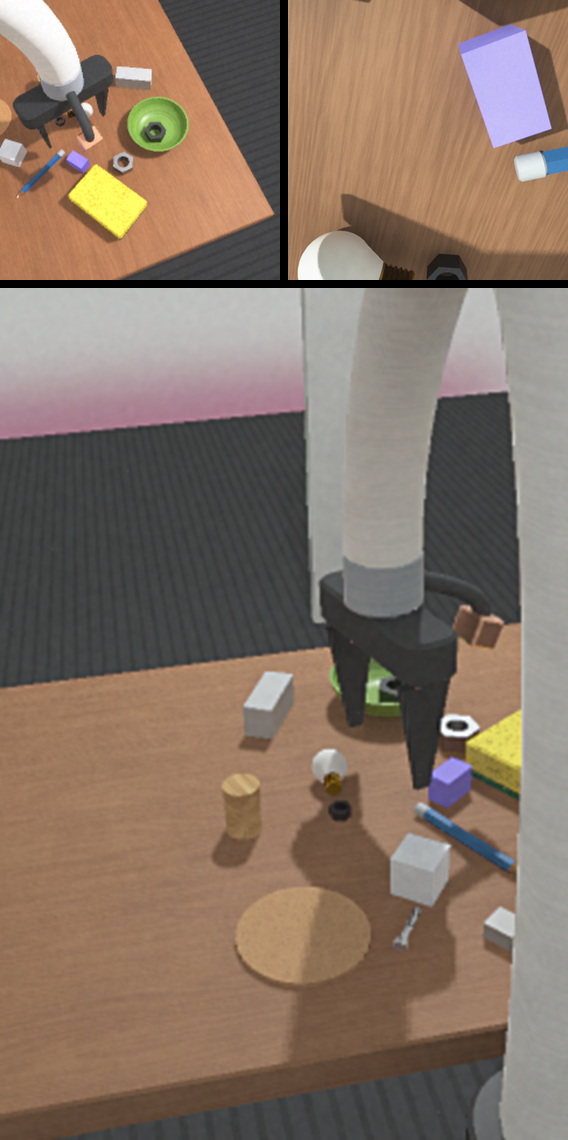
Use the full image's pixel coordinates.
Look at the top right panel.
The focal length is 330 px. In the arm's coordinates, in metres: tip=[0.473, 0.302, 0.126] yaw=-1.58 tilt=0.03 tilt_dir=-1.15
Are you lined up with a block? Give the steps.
Block: pixel (505, 84)
Spot straight below the gripper: (423, 178)
Offset right in the image ~ 0.026 m
Offset up in the image ~ 0.045 m
Image right, in the arm's axes = (cos(yaw), sin(yaw)) = (cos(-1.58), sin(-1.58)) = (-0.009, -1.000)
Image up, in the arm's axes = (-sin(yaw), cos(yaw)) = (1.000, -0.009)
Move = offset right * image right + offset up * image up = 0.026 * (-0.009, -1.000) + 0.045 * (1.000, -0.009) = (0.045, -0.026) m
Target = tip + move = (0.473, 0.302) + (0.045, -0.026) = (0.518, 0.276) m
Distance to move = sqrt(0.045**2 + (-0.026)**2) = 0.052 m
Lined up (within 0.02 m)? 0.052 >= 0.02, so no
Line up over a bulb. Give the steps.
Bulb: pixel (345, 261)
Spot straight below the gripper: (423, 178)
Offset right in the image ~ -0.029 m
Offset up in the image ~ -0.023 m
Image right, in the arm's axes = (cos(yaw), sin(yaw)) = (cos(-1.58), sin(-1.58)) = (-0.009, -1.000)
Image up, in the arm's axes = (-sin(yaw), cos(yaw)) = (1.000, -0.009)
Move = offset right * image right + offset up * image up = -0.029 * (-0.009, -1.000) + (-0.023) * (1.000, -0.009) = (-0.023, 0.029) m
Target = tip + move = (0.473, 0.302) + (-0.023, 0.029) = (0.450, 0.331) m
Distance to move = sqrt((-0.023)**2 + 0.029**2) = 0.037 m
Already lined up (within 0.02 m)? 0.037 >= 0.02, so no
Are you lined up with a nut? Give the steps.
Nut: pixel (447, 266)
Spot straight below the gripper: (423, 178)
Offset right in the image ~ 0.009 m
Offset up in the image ~ -0.039 m
Image right, in the arm's axes = (cos(yaw), sin(yaw)) = (cos(-1.58), sin(-1.58)) = (-0.009, -1.000)
Image up, in the arm's axes = (-sin(yaw), cos(yaw)) = (1.000, -0.009)
Move = offset right * image right + offset up * image up = 0.009 * (-0.009, -1.000) + (-0.039) * (1.000, -0.009) = (-0.039, -0.009) m
Target = tip + move = (0.473, 0.302) + (-0.039, -0.009) = (0.434, 0.293) m
Distance to move = sqrt((-0.039)**2 + (-0.009)**2) = 0.040 m
Lined up (within 0.02 m)? 0.040 >= 0.02, so no
